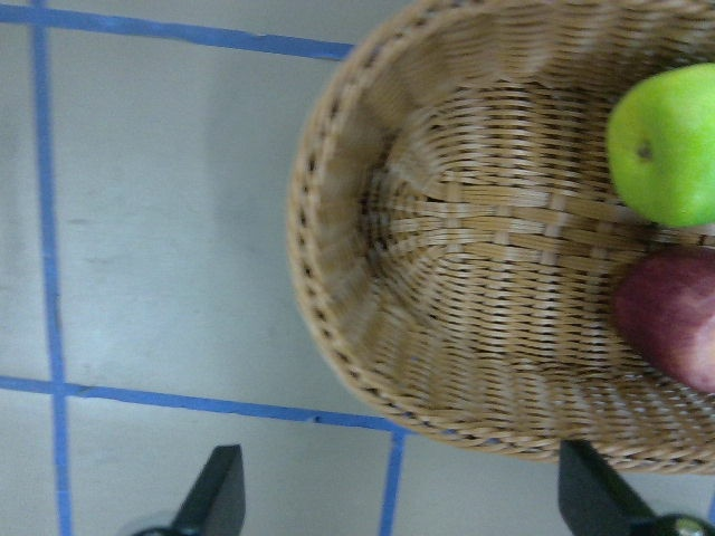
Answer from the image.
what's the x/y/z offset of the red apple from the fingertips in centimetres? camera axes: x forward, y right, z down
[11.7, 15.1, -4.0]
